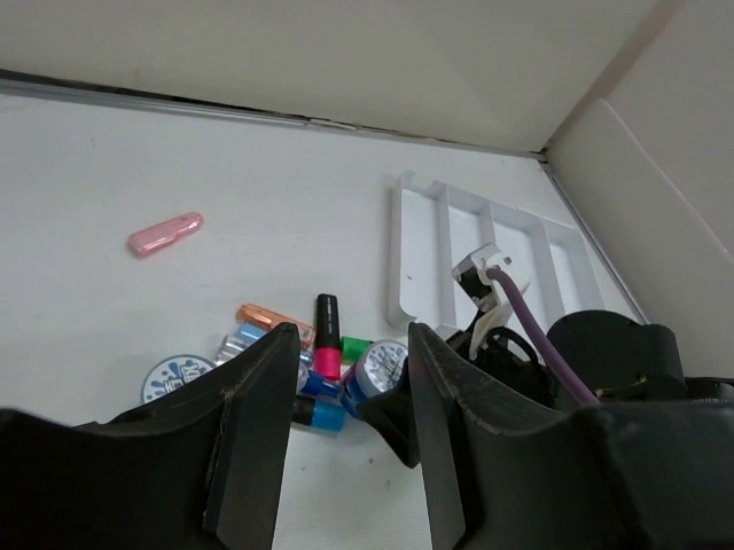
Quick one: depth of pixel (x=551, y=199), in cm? Looks like 87.6 centimetres.
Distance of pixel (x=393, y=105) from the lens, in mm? It's roughly 758 millimetres from the lens.
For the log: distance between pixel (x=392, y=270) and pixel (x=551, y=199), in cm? 45.6 centimetres or so.
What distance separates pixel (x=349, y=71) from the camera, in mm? About 672 millimetres.
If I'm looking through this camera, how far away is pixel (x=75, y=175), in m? 0.493 metres, roughly.
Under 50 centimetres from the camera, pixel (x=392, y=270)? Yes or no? no
